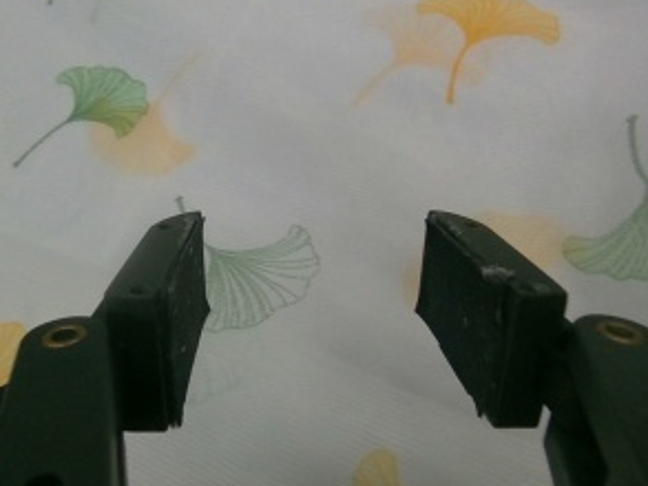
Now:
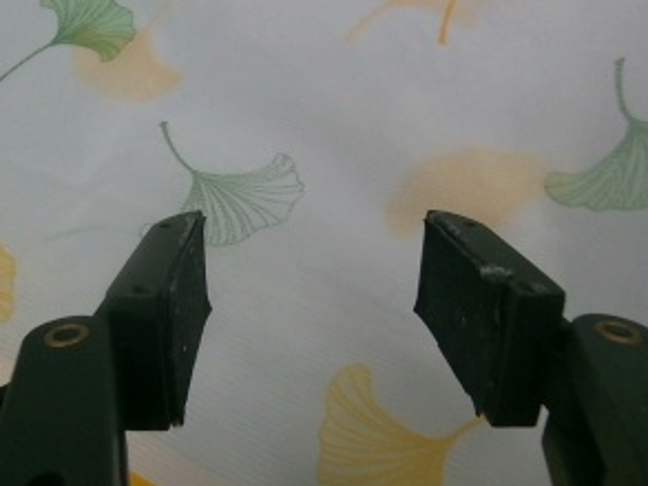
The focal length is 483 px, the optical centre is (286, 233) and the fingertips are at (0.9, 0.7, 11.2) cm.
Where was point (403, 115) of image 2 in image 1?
[415, 180]
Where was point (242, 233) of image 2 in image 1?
[260, 313]
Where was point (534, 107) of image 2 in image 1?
[547, 168]
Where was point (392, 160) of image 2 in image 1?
[406, 228]
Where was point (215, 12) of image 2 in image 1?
[225, 81]
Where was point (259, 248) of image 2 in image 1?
[278, 329]
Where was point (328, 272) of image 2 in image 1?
[347, 351]
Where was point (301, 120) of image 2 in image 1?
[314, 190]
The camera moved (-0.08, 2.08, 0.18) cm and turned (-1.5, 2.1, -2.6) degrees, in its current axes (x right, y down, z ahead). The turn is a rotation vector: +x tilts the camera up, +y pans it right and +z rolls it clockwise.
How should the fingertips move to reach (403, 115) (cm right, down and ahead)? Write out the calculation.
In image 1: (415, 180)
Lens distortion: small
Corrected for the turn = (415, 180) rotated by (1.5, -2.1, 2.6) degrees = (399, 173)
Parallax in y = 173 - 115 = 58 px
Pixels from centre = 173 - 233 = -60 px
Depth = (focal length × move down - pixels from centre × move ahead) / parallax = (483 × 2.08 - (-60) × 0.18) / 58 = (1004.64 - (-10.8)) / 58 = 1015.44 / 58 = 17.5 cm
Right of the camera = (x - centre x) × depth / focal length = (403 - 286) × 17.5 / 483 = 4.2 cm
Down from the camera = (y - centre y) × depth / focal length = (115 - 233) × 17.5 / 483 = -4.3 cm
From the fingertips = (right, down, depth) - fingertips = (4.2, -4.3, 17.5) - (0.9, 0.7, 11.2) = (3.3, -5.0, 6.3) cm
If I closed now, would that point be between the fingertips? no
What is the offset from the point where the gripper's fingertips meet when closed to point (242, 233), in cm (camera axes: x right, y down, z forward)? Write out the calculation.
In image 1: (260, 313)
Lens distortion: small
Corrected for the turn = (260, 313) rotated by (1.5, -2.1, 2.6) degrees = (239, 299)
Parallax in y = 299 - 233 = 66 px
Pixels from centre = 299 - 233 = 66 px
Depth = (focal length × move down - pixels from centre × move ahead) / parallax = (483 × 2.08 - 66 × 0.18) / 66 = (1004.64 - 11.88) / 66 = 992.76 / 66 = 15.0 cm
Right of the camera = (x - centre x) × depth / focal length = (242 - 286) × 15.0 / 483 = -1.4 cm
Down from the camera = (y - centre y) × depth / focal length = (233 - 233) × 15.0 / 483 = 0.0 cm
From the fingertips = (right, down, depth) - fingertips = (-1.4, 0.0, 15.0) - (0.9, 0.7, 11.2) = (-2.3, -0.7, 3.8) cm
If I closed now, would that point be between the fingertips? no
